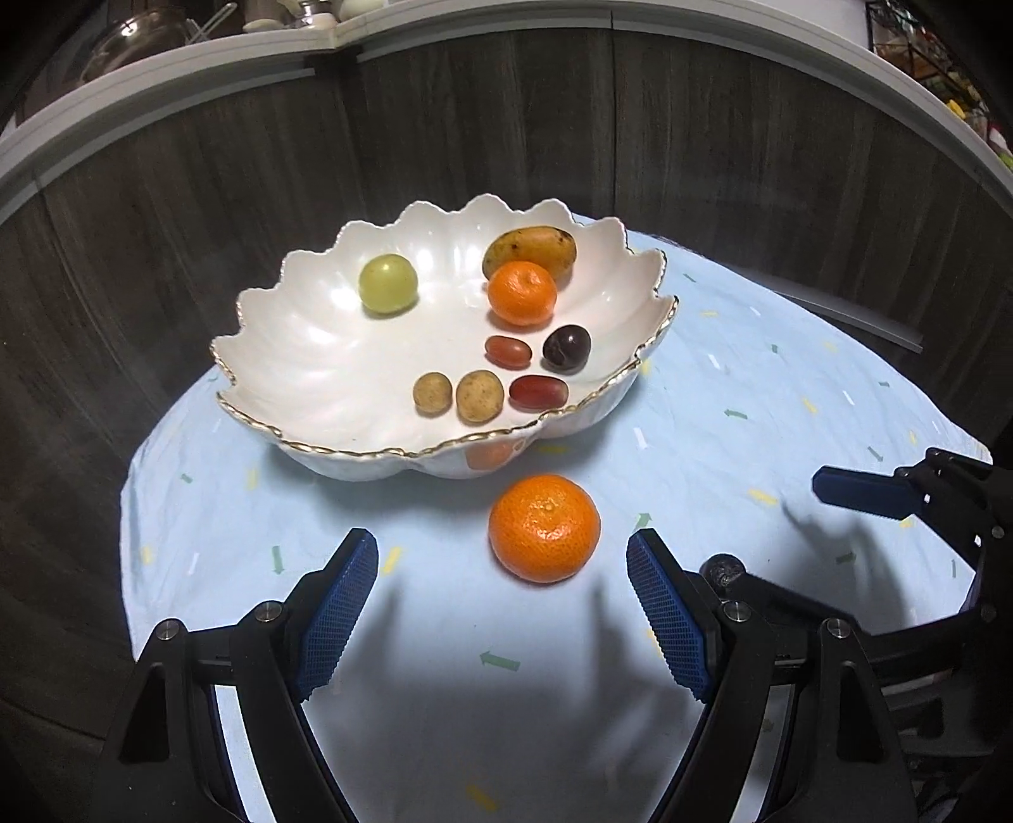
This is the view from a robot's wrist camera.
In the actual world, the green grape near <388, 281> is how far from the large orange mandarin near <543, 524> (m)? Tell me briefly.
About 0.216m, straight-line.
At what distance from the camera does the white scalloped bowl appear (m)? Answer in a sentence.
Its depth is about 0.242m.
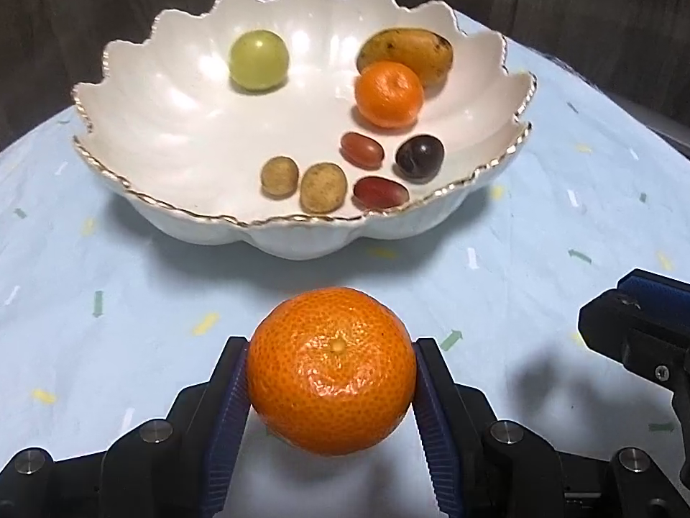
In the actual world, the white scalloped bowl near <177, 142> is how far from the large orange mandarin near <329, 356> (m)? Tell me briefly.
About 0.234m, straight-line.
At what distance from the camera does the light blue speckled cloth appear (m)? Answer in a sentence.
Its depth is about 0.200m.
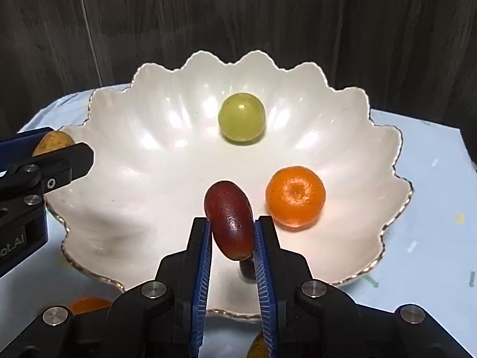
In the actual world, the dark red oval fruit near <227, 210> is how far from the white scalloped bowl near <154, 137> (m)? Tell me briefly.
About 0.223m, straight-line.
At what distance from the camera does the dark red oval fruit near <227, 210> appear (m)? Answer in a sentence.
Its depth is about 0.120m.
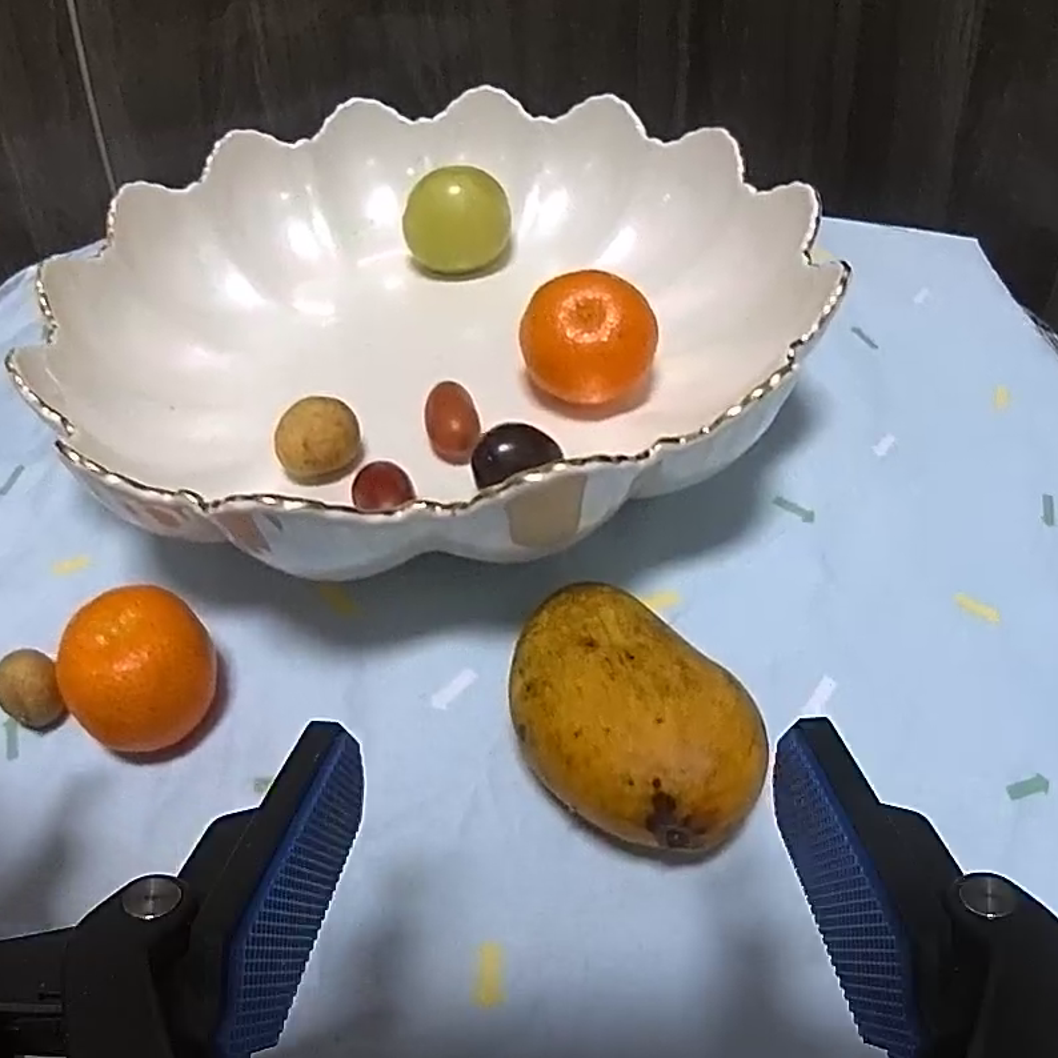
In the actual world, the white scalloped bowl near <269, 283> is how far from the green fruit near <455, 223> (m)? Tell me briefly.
About 0.087m, straight-line.
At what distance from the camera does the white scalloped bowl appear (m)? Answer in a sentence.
Its depth is about 0.334m.
